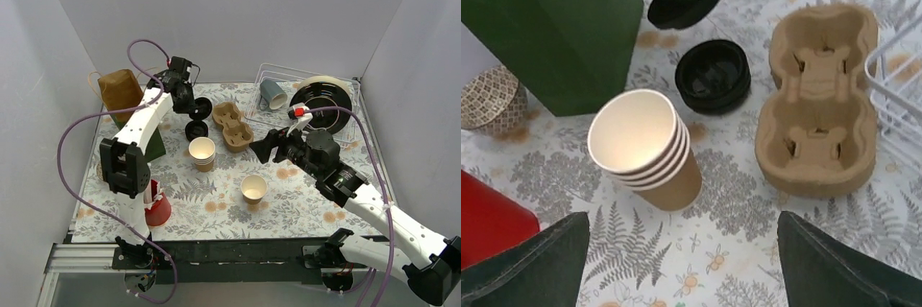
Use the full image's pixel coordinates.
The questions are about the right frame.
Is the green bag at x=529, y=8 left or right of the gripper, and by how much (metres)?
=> Around 0.161 metres to the left.
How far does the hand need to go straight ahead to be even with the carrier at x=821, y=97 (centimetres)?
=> Something like 22.4 centimetres.
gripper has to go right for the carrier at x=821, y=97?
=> yes
